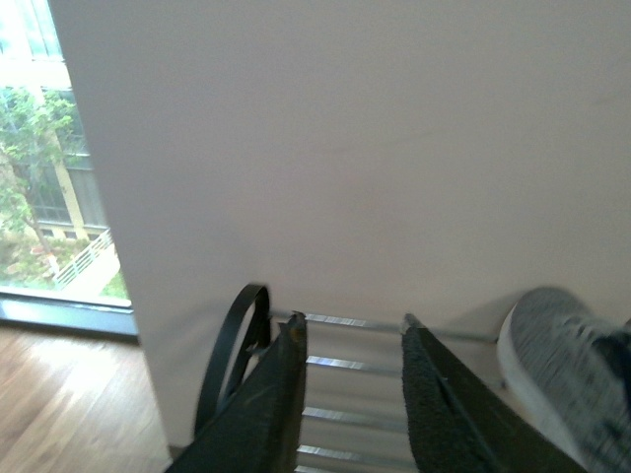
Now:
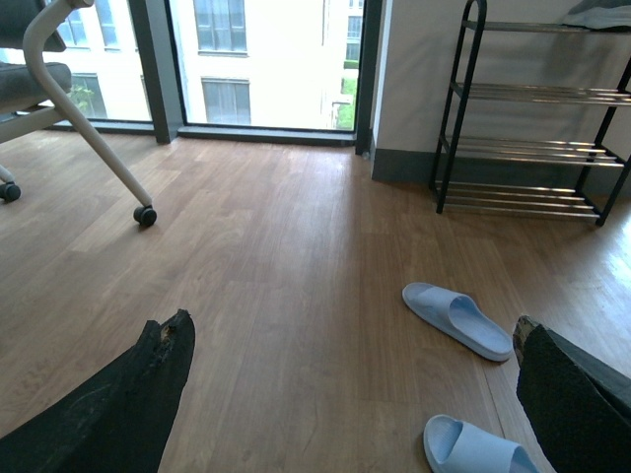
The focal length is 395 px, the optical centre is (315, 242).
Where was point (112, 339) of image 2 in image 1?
out of view
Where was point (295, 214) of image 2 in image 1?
hidden
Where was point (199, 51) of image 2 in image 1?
hidden
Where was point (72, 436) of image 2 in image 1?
on the gripper
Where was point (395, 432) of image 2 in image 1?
out of view
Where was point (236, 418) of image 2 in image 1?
out of view
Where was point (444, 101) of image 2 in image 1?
hidden
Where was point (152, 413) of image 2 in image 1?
on the gripper
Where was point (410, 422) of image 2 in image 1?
out of view
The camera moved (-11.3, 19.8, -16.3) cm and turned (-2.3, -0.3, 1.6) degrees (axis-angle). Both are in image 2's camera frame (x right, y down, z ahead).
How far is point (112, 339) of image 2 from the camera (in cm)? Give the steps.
Match in image 1: out of view, so can't triangulate
Depth ≈ 74.7 cm
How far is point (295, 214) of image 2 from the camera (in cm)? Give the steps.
Match in image 1: hidden, so can't triangulate
Depth ≈ 119.1 cm
